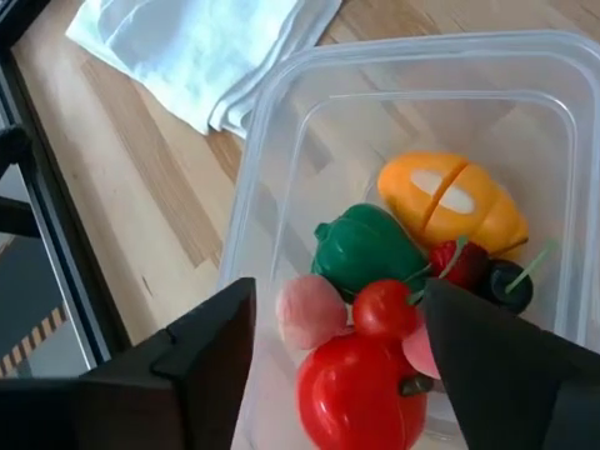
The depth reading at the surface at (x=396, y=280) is 7 inches.
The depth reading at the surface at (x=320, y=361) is 6 inches.
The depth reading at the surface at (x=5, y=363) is 66 inches.
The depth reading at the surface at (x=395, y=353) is 6 inches.
